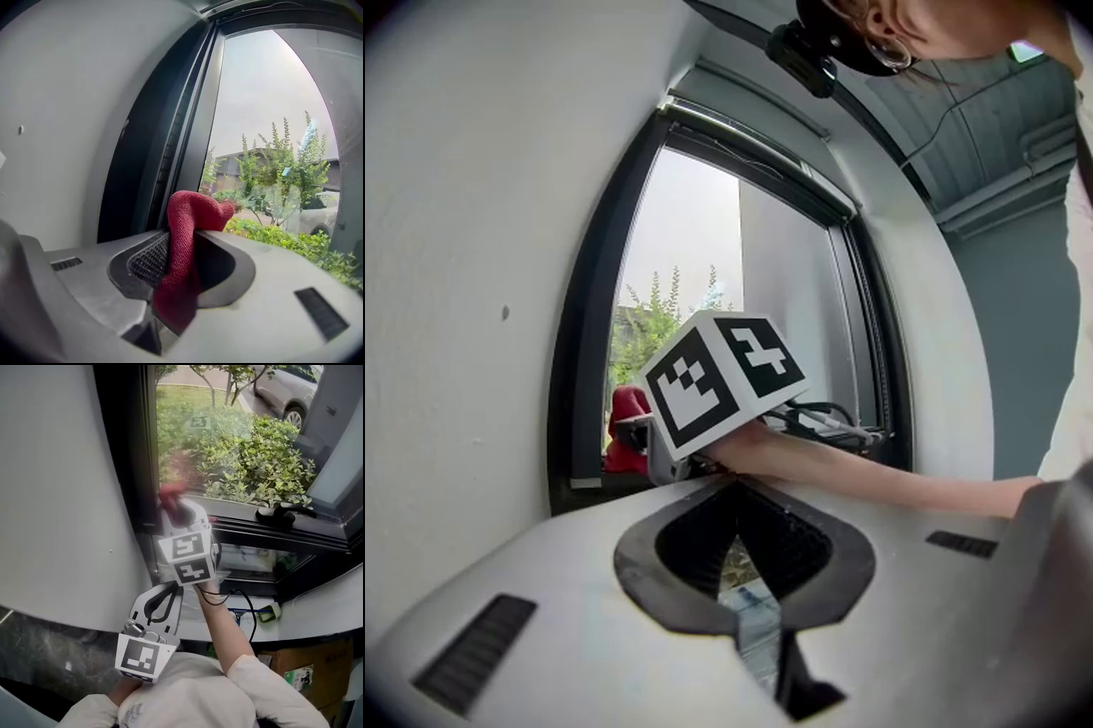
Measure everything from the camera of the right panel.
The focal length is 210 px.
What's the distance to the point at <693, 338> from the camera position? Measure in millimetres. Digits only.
112
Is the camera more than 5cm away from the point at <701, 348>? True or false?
true
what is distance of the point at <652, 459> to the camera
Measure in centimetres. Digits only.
13.2
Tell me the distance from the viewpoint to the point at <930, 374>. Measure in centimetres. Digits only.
46.6
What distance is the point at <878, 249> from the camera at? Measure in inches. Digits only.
23.9
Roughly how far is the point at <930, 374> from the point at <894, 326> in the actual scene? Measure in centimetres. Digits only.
17.6
